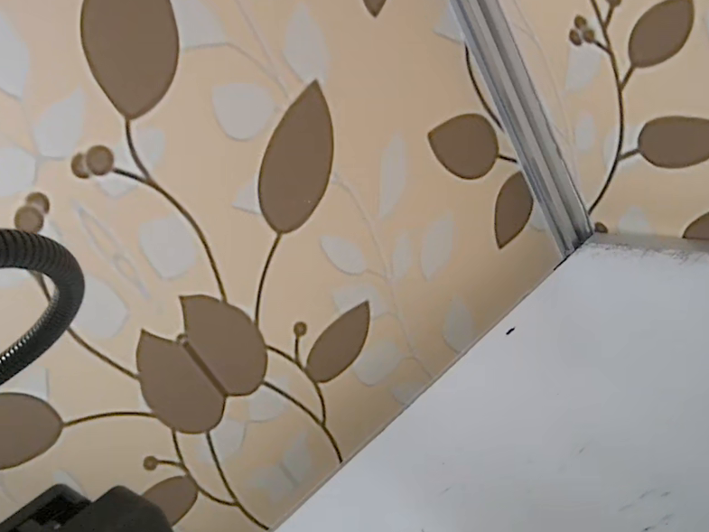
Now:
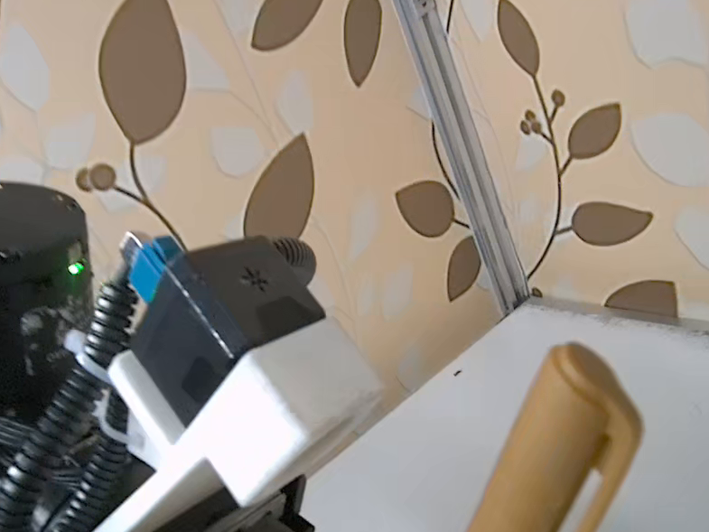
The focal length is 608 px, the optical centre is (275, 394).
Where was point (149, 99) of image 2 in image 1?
[140, 66]
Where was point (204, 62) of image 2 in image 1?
[197, 15]
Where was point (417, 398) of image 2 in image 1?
[466, 363]
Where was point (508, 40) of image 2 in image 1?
out of view
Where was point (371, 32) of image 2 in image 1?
out of view
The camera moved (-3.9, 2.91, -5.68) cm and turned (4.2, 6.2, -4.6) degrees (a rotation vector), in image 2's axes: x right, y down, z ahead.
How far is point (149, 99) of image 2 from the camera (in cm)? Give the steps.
Same point in image 1: (140, 66)
Lens distortion: small, but non-square pixels can throw off triangulation
Depth by eye ≈ 66.9 cm
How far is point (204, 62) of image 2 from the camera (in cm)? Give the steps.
Same point in image 1: (197, 15)
Lens distortion: small, but non-square pixels can throw off triangulation
Depth by eye ≈ 68.3 cm
